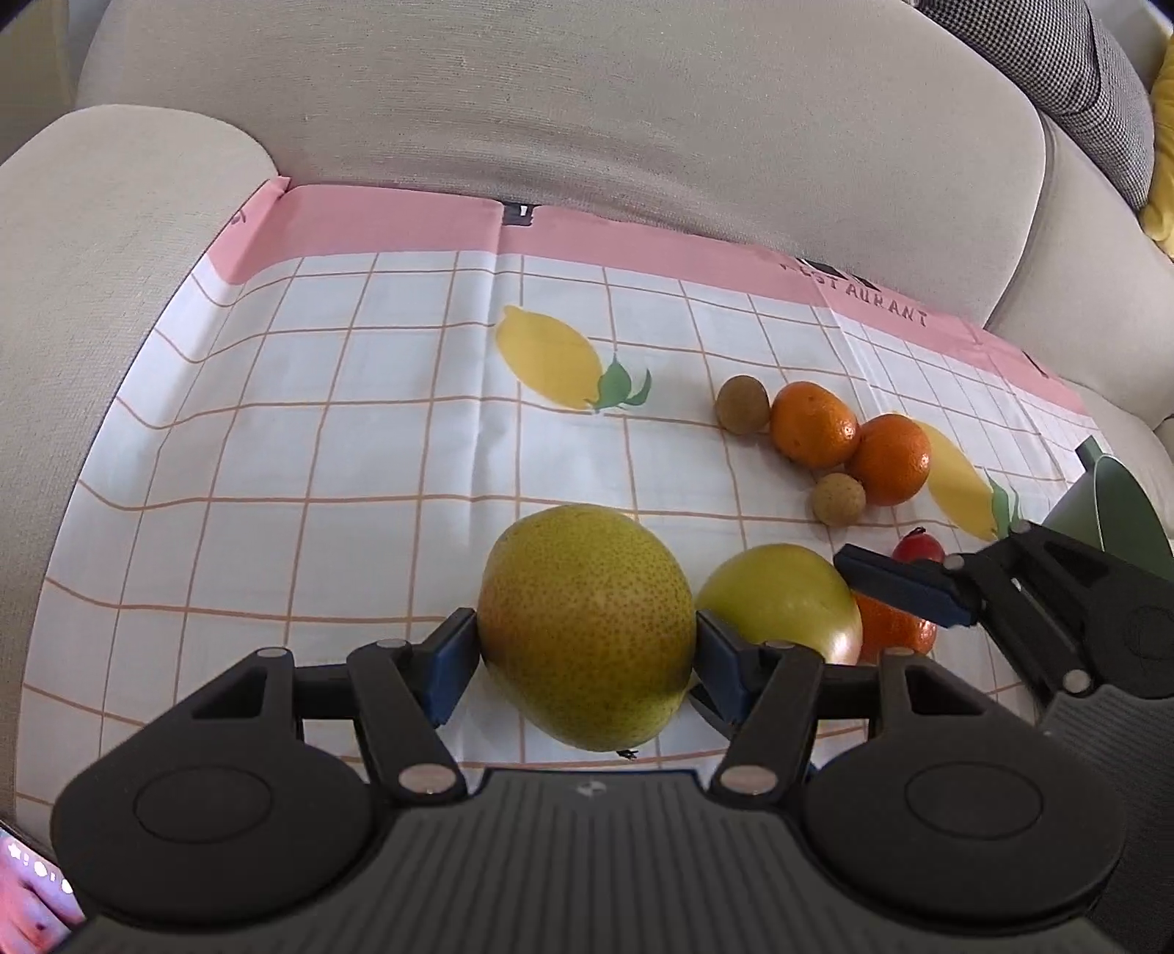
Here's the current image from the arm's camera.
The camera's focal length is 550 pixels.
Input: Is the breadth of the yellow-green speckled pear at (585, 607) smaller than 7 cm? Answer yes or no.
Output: Yes.
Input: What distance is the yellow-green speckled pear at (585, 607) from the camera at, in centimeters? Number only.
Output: 12.0
